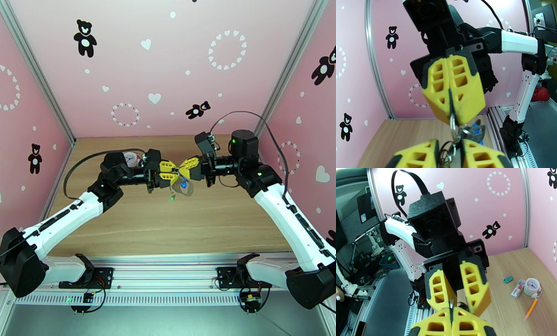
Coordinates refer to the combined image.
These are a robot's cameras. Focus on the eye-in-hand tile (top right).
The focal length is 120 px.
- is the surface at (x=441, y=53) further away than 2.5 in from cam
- yes
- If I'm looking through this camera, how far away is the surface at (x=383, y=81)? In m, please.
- Somewhere near 0.709 m.
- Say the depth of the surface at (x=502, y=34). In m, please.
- Close to 0.214 m.
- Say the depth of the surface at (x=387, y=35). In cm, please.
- 59.3 cm, roughly.
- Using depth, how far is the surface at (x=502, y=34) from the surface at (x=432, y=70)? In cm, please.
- My estimate is 19.8 cm.
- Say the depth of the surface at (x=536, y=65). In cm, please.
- About 28.8 cm from the camera.
